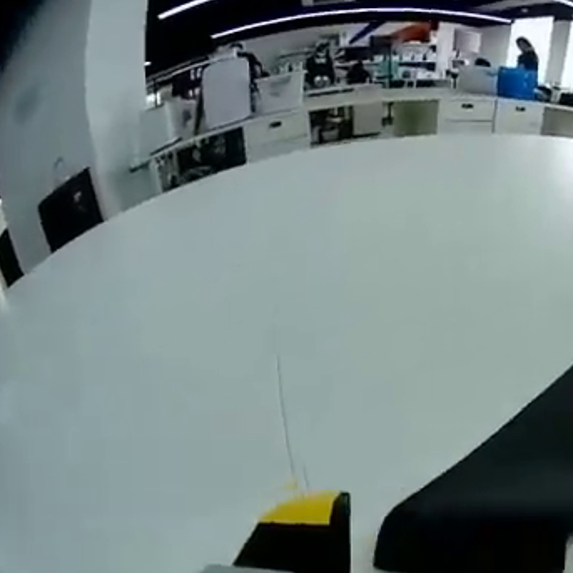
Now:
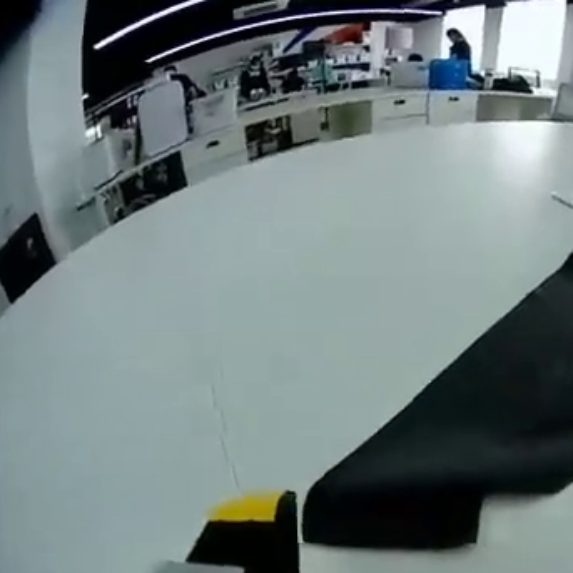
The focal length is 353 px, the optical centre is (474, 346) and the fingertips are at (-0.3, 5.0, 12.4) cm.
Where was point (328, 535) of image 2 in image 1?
[405, 562]
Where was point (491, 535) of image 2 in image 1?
out of view
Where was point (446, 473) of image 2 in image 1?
[534, 508]
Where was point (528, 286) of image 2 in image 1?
out of view
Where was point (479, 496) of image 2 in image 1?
[564, 533]
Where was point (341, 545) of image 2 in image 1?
out of view
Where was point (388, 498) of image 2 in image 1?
[473, 529]
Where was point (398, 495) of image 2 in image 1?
[484, 526]
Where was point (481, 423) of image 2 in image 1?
[569, 458]
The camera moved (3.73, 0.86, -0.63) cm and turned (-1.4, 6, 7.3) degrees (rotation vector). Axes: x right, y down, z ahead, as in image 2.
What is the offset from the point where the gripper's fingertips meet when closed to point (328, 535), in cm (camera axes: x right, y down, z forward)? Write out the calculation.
Match in image 1: (405, 562)
Lens distortion: too large to triangulate
Depth ≈ 14.4 cm
Right of the camera ≈ -7.2 cm
Down from the camera ≈ 9.3 cm
Offset = (right, down, depth) - fingertips = (-7.2, 9.3, 14.4) - (-0.3, 5.0, 12.4) = (-6.9, 4.3, 2.0) cm
Is that point where the fingertips would close? no
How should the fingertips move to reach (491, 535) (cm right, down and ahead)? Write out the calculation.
Match in image 1: out of view, so can't triangulate
Depth ≈ 15.2 cm
Right of the camera ≈ 0.8 cm
Down from the camera ≈ 9.1 cm
Offset = (right, down, depth) - fingertips = (0.8, 9.1, 15.2) - (-0.3, 5.0, 12.4) = (1.1, 4.1, 2.8) cm
Is that point where the fingertips would close? no
